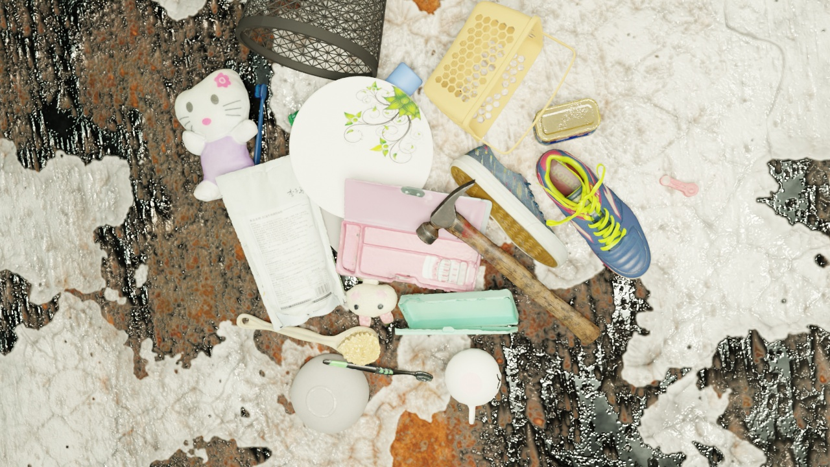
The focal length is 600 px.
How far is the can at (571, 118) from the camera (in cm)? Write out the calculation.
Edges: (534, 130), (600, 114)
Physical size across the view ≈ 10.5 cm
Size in the image = √((600 - 534)² + (130 - 114)²) = 68 px
Depth = focal length × physical size / size in the image = 600 × 10.5 / 68 = 92.6 cm
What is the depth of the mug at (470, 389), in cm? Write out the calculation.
Edges: (456, 353), (489, 402)
Physical size across the view ≈ 9.4 cm
Size in the image = √((489 - 456)² + (402 - 353)²) = 59 px
Depth = focal length × physical size / size in the image = 600 × 9.4 / 59 = 95.6 cm
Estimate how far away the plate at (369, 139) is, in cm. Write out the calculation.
Edges: (289, 147), (432, 147)
Physical size across the view ≈ 23.3 cm
Size in the image = 432 - 289 = 143 px
Depth = focal length × physical size / size in the image = 600 × 23.3 / 143 = 97.8 cm
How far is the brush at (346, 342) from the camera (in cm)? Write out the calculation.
Edges: (236, 324), (378, 339)
Physical size across the view ≈ 24.5 cm
Size in the image = √((378 - 236)² + (339 - 324)²) = 143 px
Depth = focal length × physical size / size in the image = 600 × 24.5 / 143 = 102.8 cm
